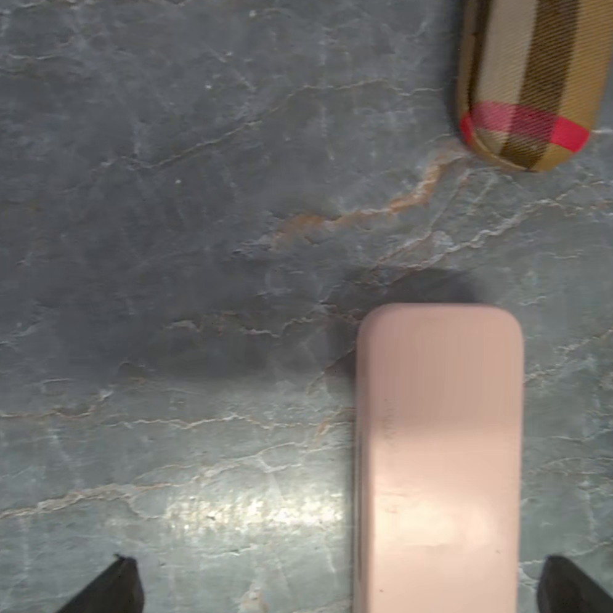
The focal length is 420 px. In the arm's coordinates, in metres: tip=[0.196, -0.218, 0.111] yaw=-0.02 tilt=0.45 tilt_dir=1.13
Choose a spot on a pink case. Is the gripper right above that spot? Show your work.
Pink case: at (438, 448)
Going straight down, the gripper lands at: (288, 450)
Offset right in the picture ≈ 0.058 m
Offset up in the picture ≈ 0.006 m
Picture right, in the arm's axes = (cos(yaw), sin(yaw)) = (cos(-0.02), sin(-0.02)) = (1.000, -0.020)
Picture up, in the arm's axes = (-sin(yaw), cos(yaw)) = (0.020, 1.000)
Move = offset right × picture right + offset up × picture up = 0.058 × (1.000, -0.020) + 0.006 × (0.020, 1.000) = (0.058, 0.005) m
Goal = tip + move = (0.196, -0.218) + (0.058, 0.005) = (0.254, -0.213) m
Length of the move = √(0.058² + 0.005²) = 0.058 m
Lined up (within 0.02 m)? 0.058 ≥ 0.02, so no
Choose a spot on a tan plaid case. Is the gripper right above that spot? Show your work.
Tan plaid case: at (541, 29)
Going straight down, the gripper lands at: (288, 450)
Offset right in the picture ≈ 0.095 m
Offset up in the picture ≈ 0.159 m
Picture right, in the arm's axes = (cos(yaw), sin(yaw)) = (cos(-0.02), sin(-0.02)) = (1.000, -0.020)
Picture up, in the arm's axes = (-sin(yaw), cos(yaw)) = (0.020, 1.000)
Move = offset right × picture right + offset up × picture up = 0.095 × (1.000, -0.020) + 0.159 × (0.020, 1.000) = (0.098, 0.157) m
Goal = tip + move = (0.196, -0.218) + (0.098, 0.157) = (0.294, -0.061) m
Length of the move = √(0.098² + 0.157²) = 0.185 m
Lined up (within 0.02 m)? 0.185 ≥ 0.02, so no
